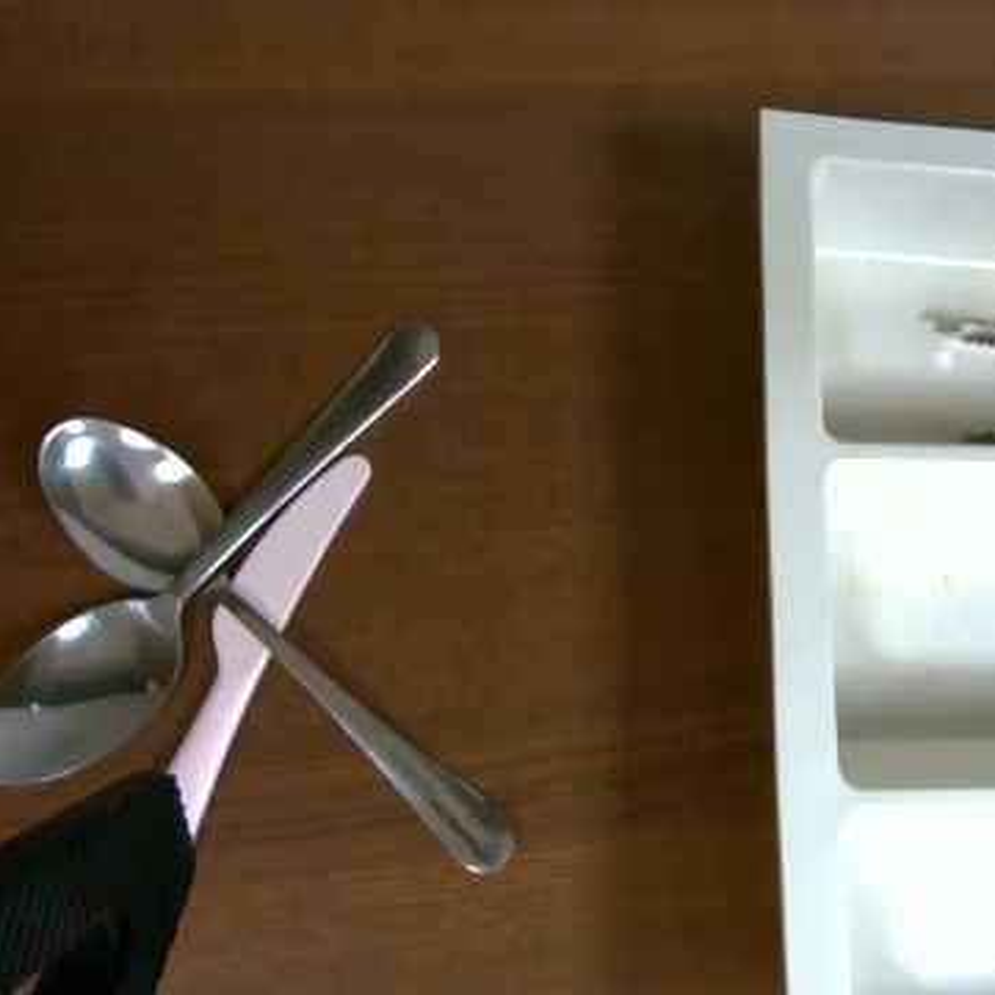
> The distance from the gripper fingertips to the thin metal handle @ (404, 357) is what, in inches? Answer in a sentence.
The distance separating the thin metal handle @ (404, 357) from the fingertips is 9.7 in.
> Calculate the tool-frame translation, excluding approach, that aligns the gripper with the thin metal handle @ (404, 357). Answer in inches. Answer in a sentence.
In the gripper's frame, pointing the fingers straight at the thin metal handle @ (404, 357) calls for a shift of 2.9 in to the left and 0.8 in down.
